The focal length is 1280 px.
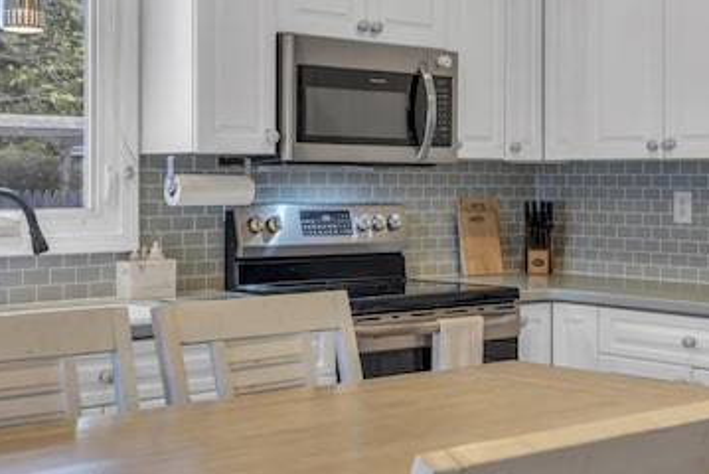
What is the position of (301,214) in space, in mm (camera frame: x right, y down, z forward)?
(-187, -80, 4496)

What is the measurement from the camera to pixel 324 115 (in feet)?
13.9

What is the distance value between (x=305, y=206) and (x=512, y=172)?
118cm

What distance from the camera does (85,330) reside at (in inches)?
89.7

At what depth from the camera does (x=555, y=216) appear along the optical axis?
5.38 m

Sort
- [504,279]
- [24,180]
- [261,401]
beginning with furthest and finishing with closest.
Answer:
[504,279] > [24,180] > [261,401]

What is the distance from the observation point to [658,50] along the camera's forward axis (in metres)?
4.54

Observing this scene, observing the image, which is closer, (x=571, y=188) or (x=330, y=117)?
(x=330, y=117)

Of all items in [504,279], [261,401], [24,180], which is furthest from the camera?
[504,279]

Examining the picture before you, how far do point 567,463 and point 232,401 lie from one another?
134cm

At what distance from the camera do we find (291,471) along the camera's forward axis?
1.80 m

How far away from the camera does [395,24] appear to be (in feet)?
14.6

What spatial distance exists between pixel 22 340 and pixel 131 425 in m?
0.28

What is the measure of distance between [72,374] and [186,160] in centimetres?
208

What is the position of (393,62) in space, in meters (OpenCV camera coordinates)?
(0.14, -0.60, 4.39)

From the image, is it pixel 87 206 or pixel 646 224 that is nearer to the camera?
pixel 87 206

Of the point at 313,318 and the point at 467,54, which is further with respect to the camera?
the point at 467,54

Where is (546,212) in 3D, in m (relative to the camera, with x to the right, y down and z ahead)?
(0.80, -0.10, 5.28)

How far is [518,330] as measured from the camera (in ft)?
14.5

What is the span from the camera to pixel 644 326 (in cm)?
425

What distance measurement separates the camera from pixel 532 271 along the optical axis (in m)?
5.19

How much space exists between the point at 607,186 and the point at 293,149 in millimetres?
1601
